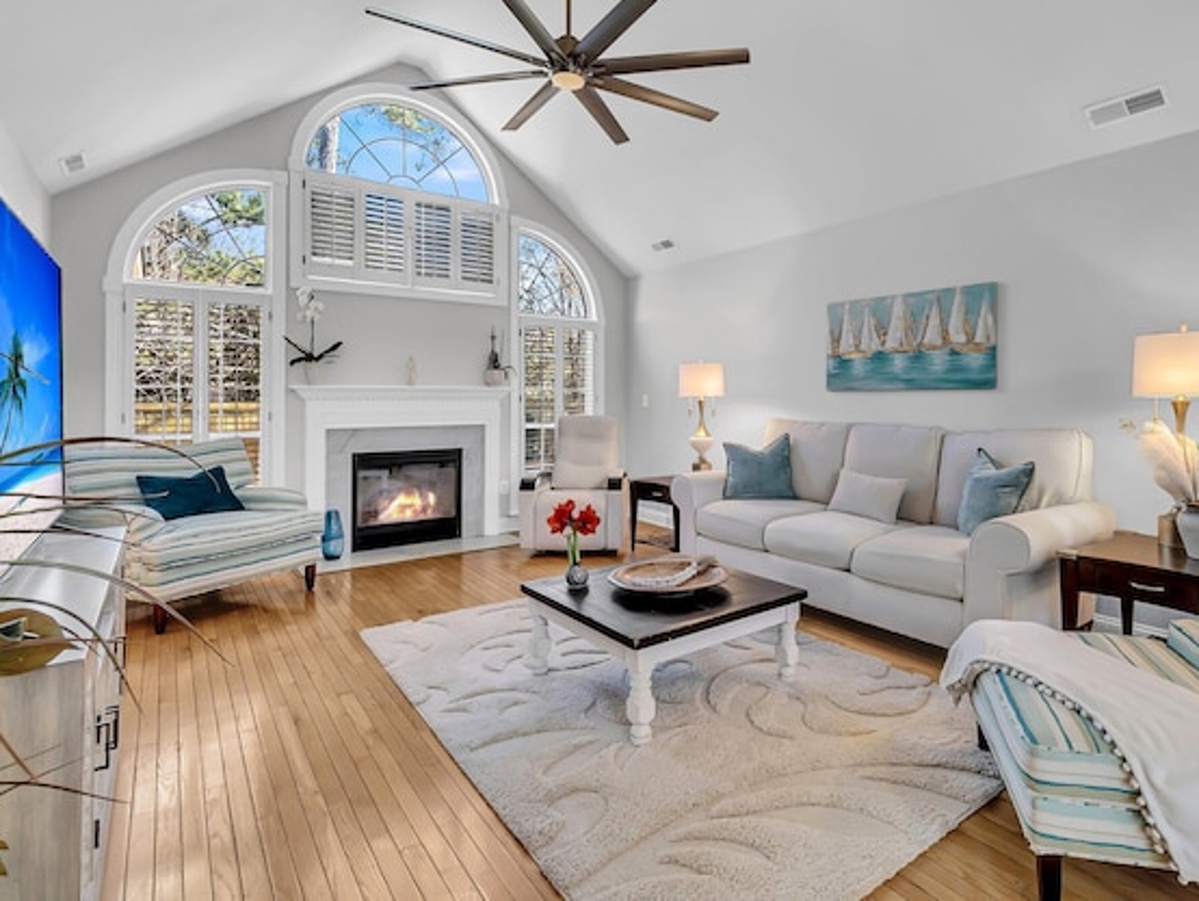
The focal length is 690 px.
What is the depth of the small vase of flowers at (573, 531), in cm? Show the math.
Opposite edges: (588, 503), (569, 591)
Real size ≈ 36.9 cm
Size in the image = √((588 − 569)² + (591 − 503)²) = 90 px
Depth = focal length × real size ÷ size in the image = 690 × 36.9 ÷ 90 = 282.9 cm
